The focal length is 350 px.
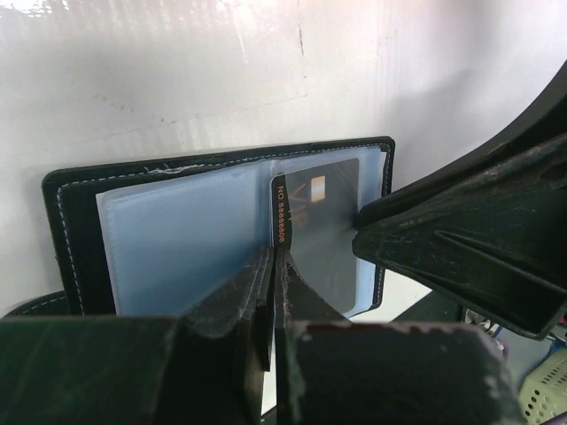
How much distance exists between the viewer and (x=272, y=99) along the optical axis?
0.14 m

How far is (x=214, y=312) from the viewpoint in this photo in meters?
0.08

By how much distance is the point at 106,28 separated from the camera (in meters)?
0.10

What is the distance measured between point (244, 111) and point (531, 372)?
721 millimetres

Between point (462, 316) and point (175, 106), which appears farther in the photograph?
point (462, 316)

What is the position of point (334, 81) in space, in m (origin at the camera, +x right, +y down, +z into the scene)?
(0.021, -0.059, 0.153)

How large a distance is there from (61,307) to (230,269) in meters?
0.06

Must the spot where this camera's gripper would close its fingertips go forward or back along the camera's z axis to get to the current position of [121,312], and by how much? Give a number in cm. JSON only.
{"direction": "back", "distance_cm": 2.8}

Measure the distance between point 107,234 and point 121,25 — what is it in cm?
6.4

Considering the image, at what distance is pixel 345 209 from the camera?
176mm

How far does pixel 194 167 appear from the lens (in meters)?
0.12

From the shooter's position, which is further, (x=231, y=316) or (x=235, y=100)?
(x=235, y=100)

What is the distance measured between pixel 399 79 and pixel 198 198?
0.397 feet

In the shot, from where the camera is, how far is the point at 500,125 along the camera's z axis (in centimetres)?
25.7

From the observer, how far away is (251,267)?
0.375 feet

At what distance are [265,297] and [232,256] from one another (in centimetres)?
5.4

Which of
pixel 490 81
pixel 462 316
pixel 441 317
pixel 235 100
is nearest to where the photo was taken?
pixel 235 100

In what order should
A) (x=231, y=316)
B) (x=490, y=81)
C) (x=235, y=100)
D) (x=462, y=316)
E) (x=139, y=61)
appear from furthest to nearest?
(x=462, y=316) → (x=490, y=81) → (x=235, y=100) → (x=139, y=61) → (x=231, y=316)

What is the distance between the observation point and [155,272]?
0.409 feet

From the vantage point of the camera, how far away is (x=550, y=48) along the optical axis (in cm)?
26.7

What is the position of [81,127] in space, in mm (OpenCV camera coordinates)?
(-61, -27, 102)

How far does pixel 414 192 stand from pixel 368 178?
0.087ft

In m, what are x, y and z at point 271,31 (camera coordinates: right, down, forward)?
(-0.006, -0.069, 0.128)

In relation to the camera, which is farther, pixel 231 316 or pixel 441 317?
pixel 441 317

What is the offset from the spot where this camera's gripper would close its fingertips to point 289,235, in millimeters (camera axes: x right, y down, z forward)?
(5, -7, 8)

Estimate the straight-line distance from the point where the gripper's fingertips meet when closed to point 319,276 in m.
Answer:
0.04

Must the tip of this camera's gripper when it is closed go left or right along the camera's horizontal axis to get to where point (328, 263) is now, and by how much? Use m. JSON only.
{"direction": "right", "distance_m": 0.026}
